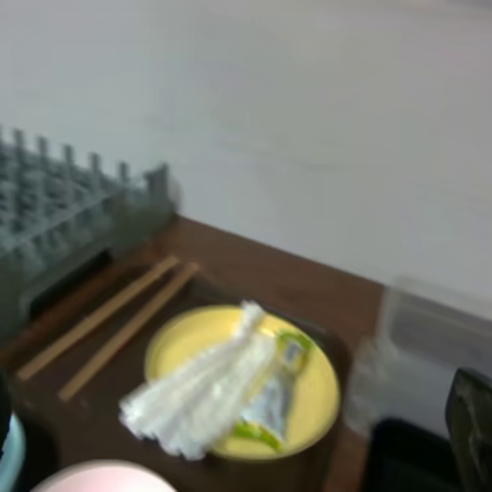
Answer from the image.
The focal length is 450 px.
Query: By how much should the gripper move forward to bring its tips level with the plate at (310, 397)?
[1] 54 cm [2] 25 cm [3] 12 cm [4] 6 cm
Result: 2
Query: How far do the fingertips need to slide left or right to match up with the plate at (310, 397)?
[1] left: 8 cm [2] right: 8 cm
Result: 2
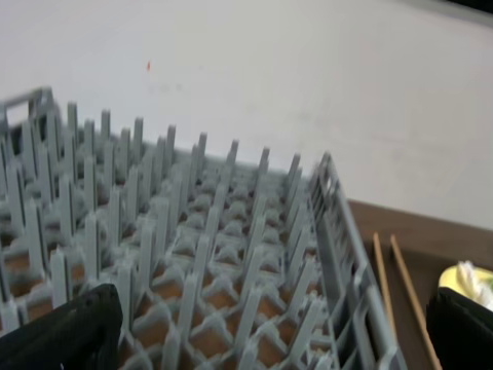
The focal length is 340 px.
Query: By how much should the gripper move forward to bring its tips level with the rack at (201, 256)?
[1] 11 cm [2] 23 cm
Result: 2
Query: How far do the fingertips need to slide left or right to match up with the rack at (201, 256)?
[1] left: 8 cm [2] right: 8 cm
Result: 1
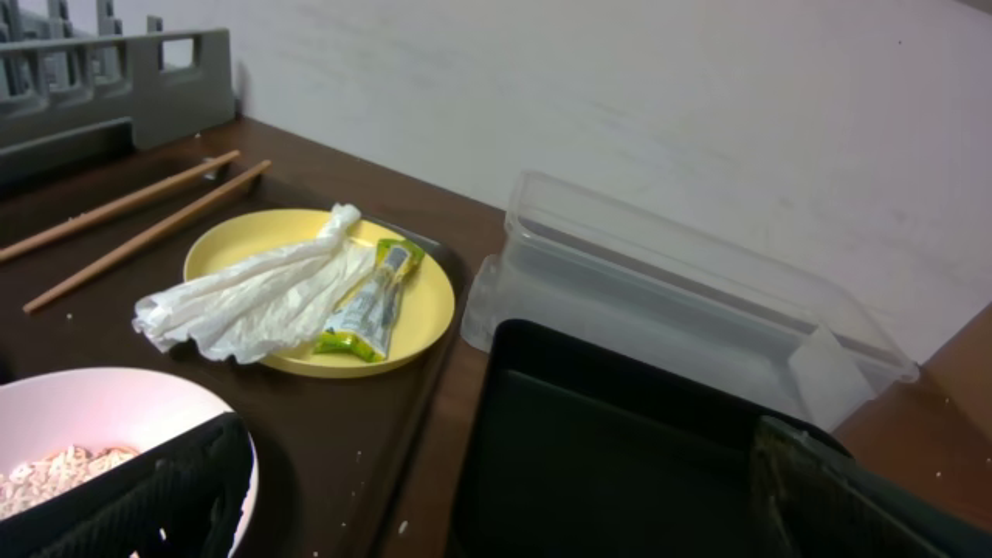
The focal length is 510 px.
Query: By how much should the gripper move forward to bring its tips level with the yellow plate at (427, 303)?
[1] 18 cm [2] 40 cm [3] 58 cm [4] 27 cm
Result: 4
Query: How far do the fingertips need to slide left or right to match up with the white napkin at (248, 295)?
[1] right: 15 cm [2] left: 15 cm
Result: 2
